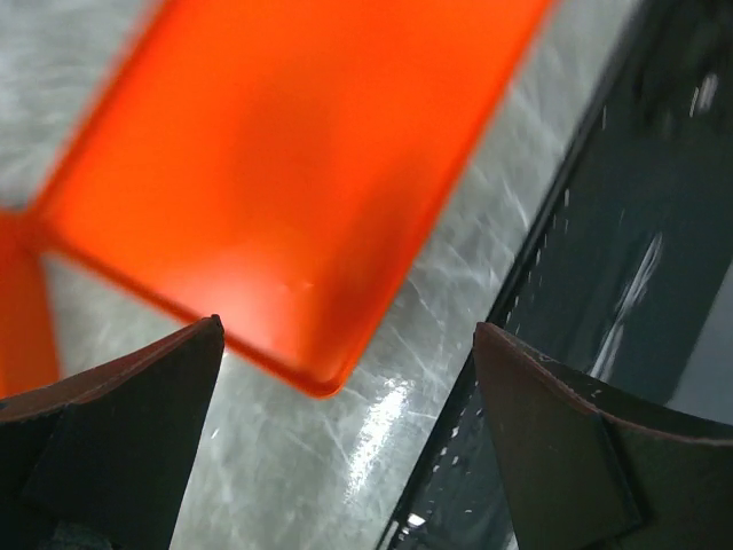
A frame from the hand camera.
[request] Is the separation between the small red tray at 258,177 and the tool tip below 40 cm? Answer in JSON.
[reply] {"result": true}
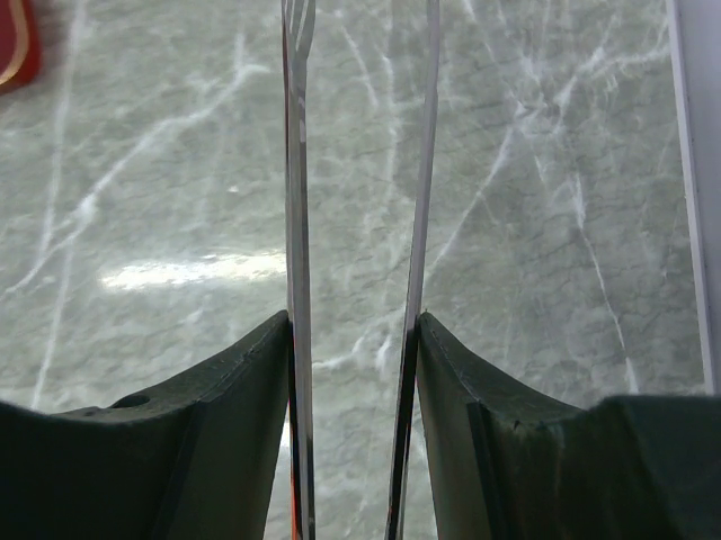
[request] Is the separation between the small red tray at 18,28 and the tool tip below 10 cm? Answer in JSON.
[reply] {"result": false}
